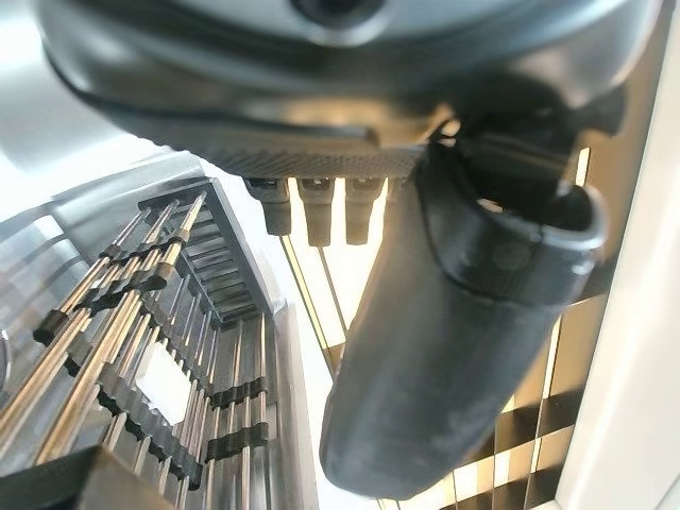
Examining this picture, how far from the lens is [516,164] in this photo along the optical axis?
0.057m

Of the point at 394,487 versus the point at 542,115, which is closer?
the point at 542,115

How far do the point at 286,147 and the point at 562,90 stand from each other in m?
0.047

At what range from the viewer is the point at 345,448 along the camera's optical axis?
0.080 meters

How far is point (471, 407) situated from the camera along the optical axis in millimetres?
66

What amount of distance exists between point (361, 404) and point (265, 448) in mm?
319

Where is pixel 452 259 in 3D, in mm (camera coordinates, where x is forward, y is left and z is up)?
(53, -16, 2)

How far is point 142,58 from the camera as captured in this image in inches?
1.92

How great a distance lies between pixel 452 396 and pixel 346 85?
2.33 inches

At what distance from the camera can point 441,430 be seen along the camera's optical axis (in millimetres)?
69

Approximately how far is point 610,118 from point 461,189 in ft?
0.087

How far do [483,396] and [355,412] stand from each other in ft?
0.092

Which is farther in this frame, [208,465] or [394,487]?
[208,465]

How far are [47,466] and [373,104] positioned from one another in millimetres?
102

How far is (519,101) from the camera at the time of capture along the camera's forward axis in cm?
5.2

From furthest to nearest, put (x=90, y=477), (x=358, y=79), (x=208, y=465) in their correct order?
1. (x=208, y=465)
2. (x=90, y=477)
3. (x=358, y=79)

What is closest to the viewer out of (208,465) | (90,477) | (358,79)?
(358,79)

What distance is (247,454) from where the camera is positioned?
32.1cm

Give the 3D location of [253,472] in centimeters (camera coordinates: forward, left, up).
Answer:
(31.5, 9.7, -19.3)

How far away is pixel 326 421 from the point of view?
8.4cm

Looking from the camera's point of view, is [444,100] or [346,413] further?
[346,413]

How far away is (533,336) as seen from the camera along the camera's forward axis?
0.058 metres

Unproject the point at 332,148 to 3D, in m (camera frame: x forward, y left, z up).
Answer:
(0.063, 0.004, 0.024)
